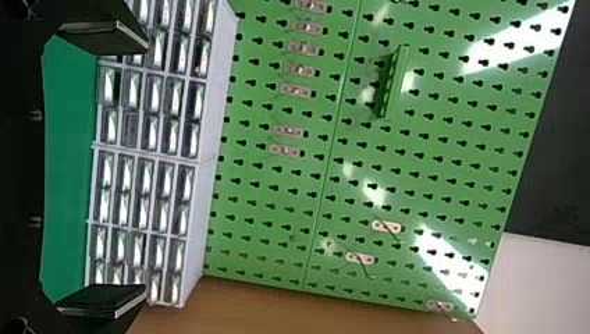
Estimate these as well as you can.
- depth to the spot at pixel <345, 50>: 73 centimetres
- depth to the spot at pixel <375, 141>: 77 centimetres
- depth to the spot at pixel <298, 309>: 74 centimetres
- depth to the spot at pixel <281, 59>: 73 centimetres
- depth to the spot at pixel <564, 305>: 98 centimetres
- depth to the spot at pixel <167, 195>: 64 centimetres
